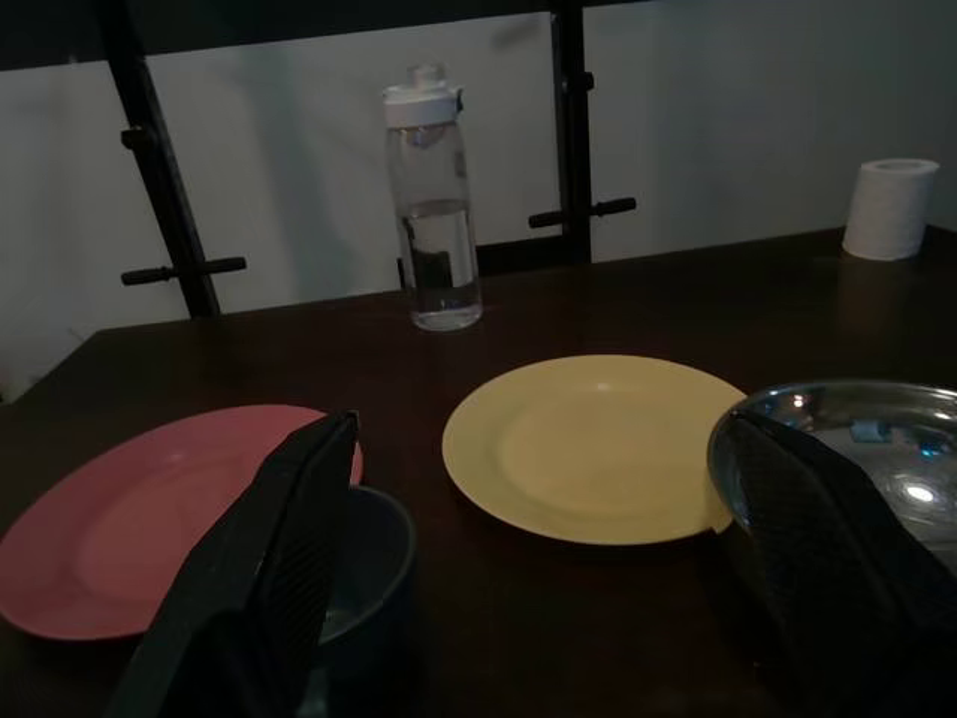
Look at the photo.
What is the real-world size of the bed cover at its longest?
This photo doesn't show any bed cover.
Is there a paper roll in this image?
Yep
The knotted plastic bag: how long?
I'd need a view that shows the knotted plastic bag, and this one doesn't.
